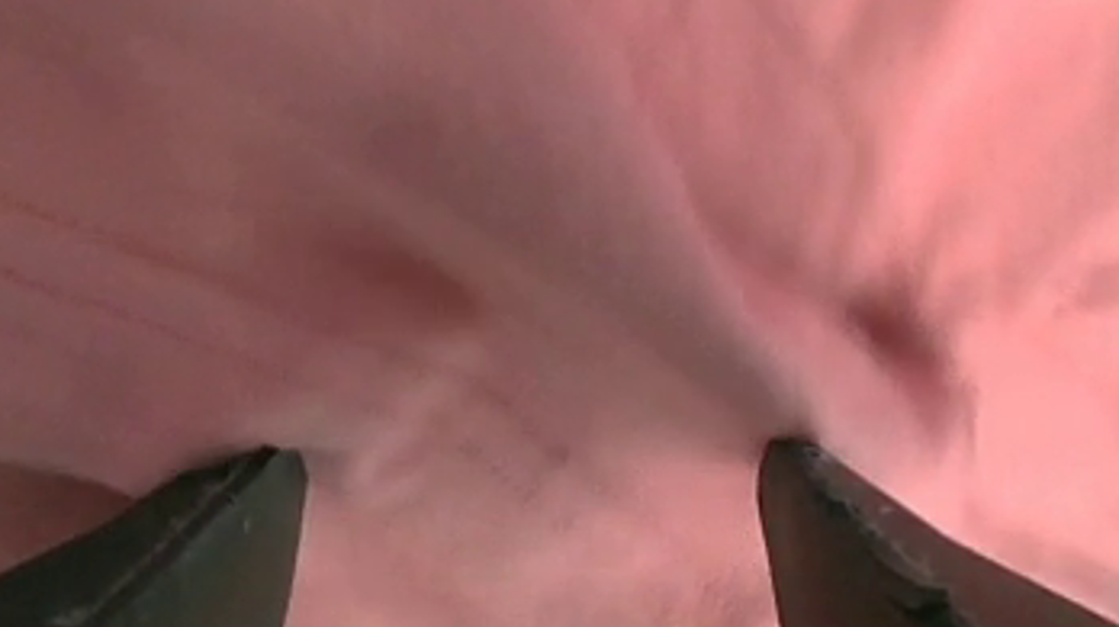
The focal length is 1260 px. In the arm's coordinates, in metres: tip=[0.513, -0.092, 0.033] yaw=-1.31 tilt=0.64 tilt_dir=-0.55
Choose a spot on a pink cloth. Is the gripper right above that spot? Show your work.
Pink cloth: at (519, 17)
Going straight down, the gripper lands at: (502, 439)
Offset right in the picture ≈ 0.002 m
Offset up in the picture ≈ 0.051 m
Picture right, in the arm's axes = (cos(yaw), sin(yaw)) = (cos(-1.31), sin(-1.31)) = (0.258, -0.966)
Picture up, in the arm's axes = (-sin(yaw), cos(yaw)) = (0.966, 0.258)
Move = offset right · picture right + offset up · picture up = 0.002 · (0.258, -0.966) + 0.051 · (0.966, 0.258) = (0.050, 0.011) m
Target = tip + move = (0.513, -0.092) + (0.050, 0.011) = (0.563, -0.081) m
Distance to move = √(0.050² + 0.011²) = 0.051 m
Lined up (within 0.02 m)? 0.051 ≥ 0.02, so no
